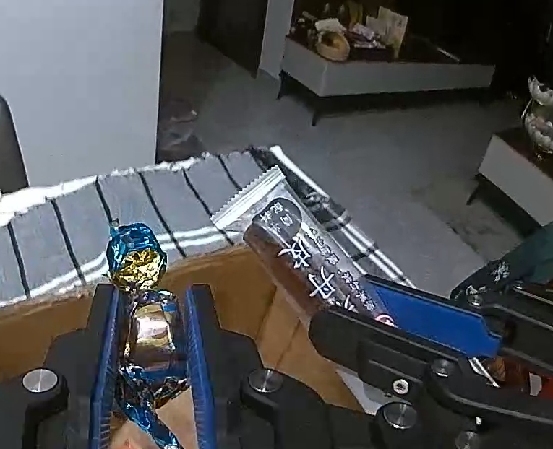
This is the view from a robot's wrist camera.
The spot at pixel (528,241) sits 0.583 meters from the camera.
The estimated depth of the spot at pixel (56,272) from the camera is 0.424 meters.
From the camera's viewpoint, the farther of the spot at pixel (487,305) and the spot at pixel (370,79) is the spot at pixel (370,79).
